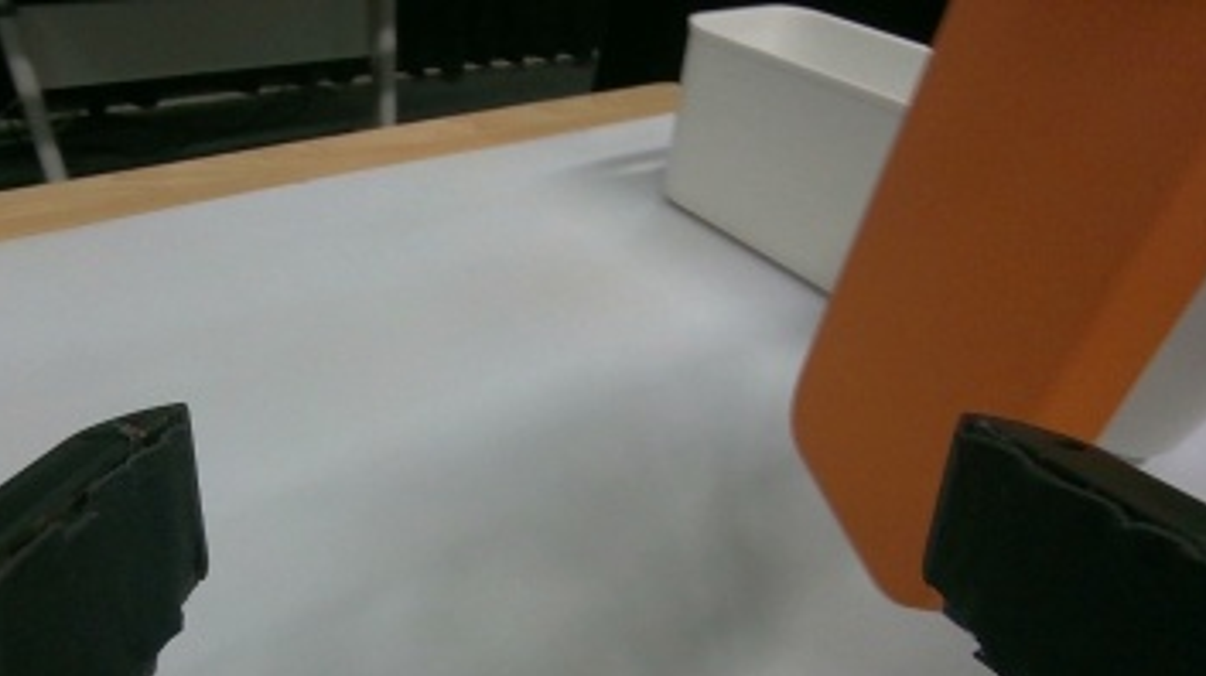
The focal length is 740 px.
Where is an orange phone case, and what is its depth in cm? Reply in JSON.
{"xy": [1036, 247], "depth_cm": 13.1}
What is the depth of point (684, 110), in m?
0.39
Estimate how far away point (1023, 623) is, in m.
0.08
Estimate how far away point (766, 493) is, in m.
0.26
